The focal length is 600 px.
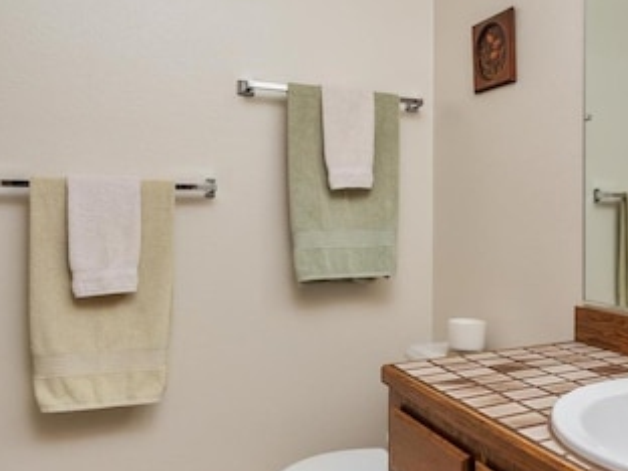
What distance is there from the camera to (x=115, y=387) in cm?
185

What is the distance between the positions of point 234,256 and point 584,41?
4.06ft

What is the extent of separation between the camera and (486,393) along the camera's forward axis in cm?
105

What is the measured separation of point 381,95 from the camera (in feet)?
6.70

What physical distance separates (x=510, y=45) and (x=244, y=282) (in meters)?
1.12

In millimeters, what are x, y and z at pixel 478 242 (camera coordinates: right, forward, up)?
(550, 1914, -23)

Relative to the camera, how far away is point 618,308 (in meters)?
1.36

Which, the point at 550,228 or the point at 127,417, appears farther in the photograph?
the point at 127,417

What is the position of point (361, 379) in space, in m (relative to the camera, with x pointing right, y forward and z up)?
(0.18, 2.13, -0.51)

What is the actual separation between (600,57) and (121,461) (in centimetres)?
179

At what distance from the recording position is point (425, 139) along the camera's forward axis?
86.0 inches

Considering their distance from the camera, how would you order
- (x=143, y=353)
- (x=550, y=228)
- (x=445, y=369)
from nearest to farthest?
(x=445, y=369)
(x=550, y=228)
(x=143, y=353)

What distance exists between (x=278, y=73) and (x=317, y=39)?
18 centimetres

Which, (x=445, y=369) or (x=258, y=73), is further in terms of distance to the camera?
(x=258, y=73)

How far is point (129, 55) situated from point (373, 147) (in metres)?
0.79

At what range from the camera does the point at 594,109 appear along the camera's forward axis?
142 centimetres

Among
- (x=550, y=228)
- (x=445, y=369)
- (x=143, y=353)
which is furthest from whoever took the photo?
(x=143, y=353)

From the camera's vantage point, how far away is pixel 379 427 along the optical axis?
2.14m

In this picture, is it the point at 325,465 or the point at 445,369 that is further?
the point at 325,465

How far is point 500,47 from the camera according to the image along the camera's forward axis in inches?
69.3

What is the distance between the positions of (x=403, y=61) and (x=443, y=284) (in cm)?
83

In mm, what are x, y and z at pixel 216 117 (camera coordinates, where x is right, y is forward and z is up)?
(-289, 1975, 373)

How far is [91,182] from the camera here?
183cm
